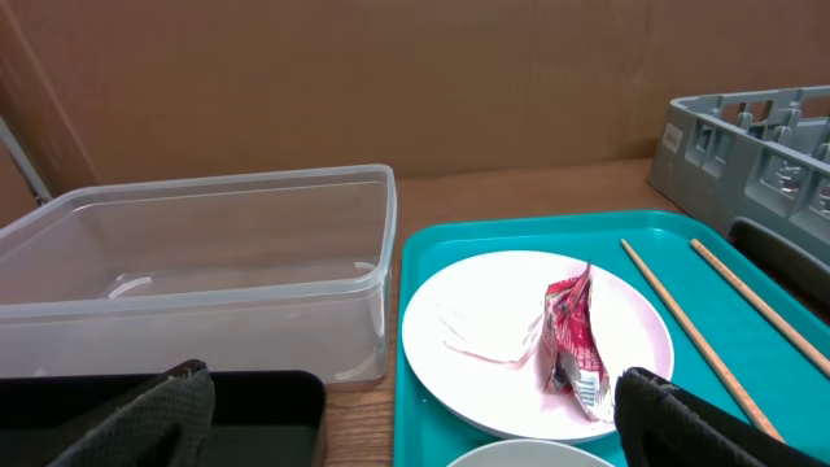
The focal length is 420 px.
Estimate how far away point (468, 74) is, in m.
0.538
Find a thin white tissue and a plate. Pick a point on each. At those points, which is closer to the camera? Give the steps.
Thin white tissue: at (483, 330), depth ≈ 32.5 cm
Plate: at (493, 382), depth ≈ 28.4 cm
Comparison: 28.4 < 32.5
Closer: plate
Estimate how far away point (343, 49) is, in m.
0.521
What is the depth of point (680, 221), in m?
0.424
